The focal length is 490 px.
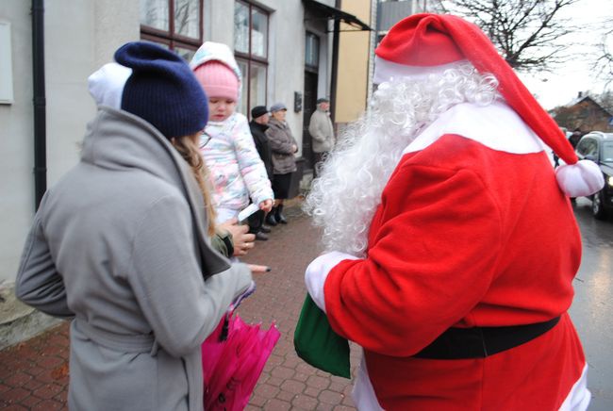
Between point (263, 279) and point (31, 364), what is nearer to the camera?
point (31, 364)

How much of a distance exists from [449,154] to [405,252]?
0.90 ft

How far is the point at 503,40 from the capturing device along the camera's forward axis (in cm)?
1656

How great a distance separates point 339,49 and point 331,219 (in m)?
12.5

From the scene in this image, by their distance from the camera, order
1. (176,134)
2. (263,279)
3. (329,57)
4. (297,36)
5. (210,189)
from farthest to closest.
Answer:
(329,57), (297,36), (263,279), (210,189), (176,134)

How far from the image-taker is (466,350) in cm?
139

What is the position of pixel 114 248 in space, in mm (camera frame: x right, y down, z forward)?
(-492, 110, 1266)

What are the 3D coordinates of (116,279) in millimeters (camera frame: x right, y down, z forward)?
(-504, 197, 1311)

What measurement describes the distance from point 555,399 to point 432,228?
74cm

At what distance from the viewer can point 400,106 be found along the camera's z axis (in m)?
1.50

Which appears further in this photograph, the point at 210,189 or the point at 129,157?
the point at 210,189

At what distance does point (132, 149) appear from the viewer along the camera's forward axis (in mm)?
1325

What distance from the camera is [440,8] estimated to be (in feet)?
58.7

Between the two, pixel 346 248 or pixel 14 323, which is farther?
pixel 14 323

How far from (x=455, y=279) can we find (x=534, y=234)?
30cm

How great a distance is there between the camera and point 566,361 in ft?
5.14

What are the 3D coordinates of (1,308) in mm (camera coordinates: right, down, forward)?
(-2270, 768, 3674)

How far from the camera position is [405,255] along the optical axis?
1.25 metres

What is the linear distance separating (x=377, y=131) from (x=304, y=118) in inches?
397

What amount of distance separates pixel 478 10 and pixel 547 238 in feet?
56.2

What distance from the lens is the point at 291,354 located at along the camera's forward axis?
3.91 m

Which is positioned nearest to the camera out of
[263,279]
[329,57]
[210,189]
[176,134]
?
[176,134]

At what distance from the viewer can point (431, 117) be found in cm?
146
